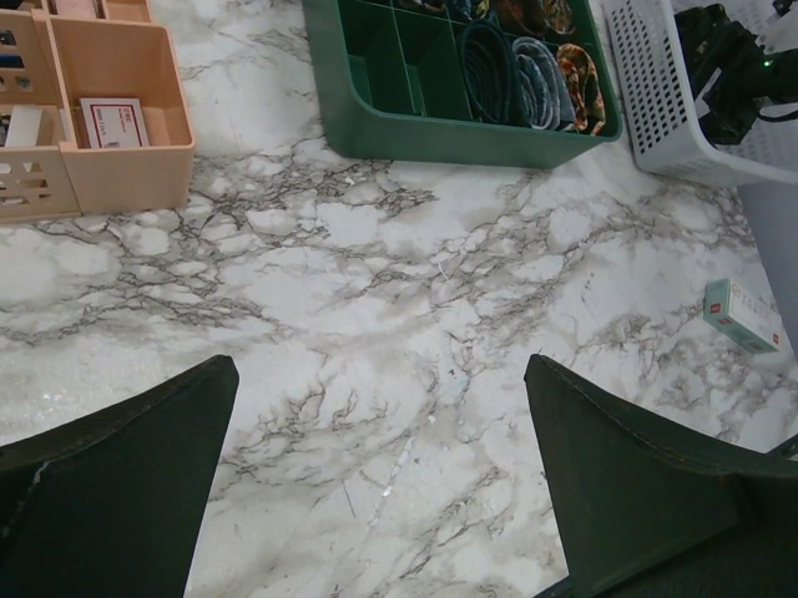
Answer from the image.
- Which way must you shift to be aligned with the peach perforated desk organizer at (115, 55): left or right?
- left
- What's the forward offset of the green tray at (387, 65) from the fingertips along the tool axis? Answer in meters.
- ~0.363 m
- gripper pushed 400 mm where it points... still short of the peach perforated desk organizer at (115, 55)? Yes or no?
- no
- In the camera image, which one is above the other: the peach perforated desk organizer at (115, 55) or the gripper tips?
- the peach perforated desk organizer at (115, 55)
